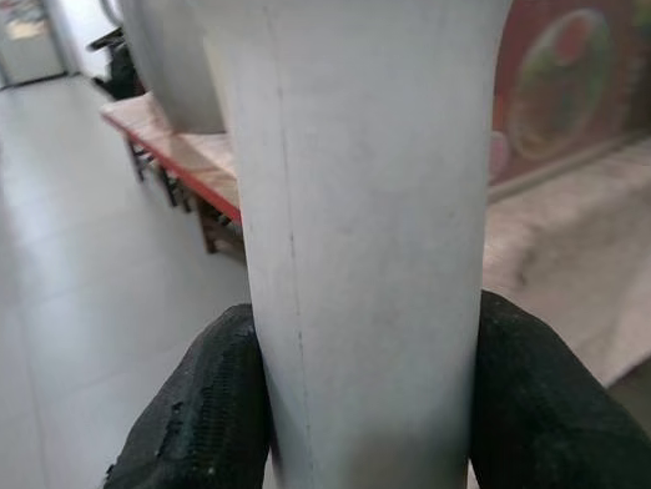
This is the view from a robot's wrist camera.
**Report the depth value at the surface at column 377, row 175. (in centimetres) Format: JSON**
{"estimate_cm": 6.3}

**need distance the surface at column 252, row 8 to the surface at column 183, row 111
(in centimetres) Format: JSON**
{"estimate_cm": 61.0}

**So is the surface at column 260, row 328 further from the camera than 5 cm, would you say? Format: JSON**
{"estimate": true}

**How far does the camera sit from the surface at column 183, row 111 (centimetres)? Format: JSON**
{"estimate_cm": 63.2}

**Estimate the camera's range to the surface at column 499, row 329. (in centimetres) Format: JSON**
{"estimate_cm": 8.3}

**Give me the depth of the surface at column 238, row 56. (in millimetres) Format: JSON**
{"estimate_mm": 65}

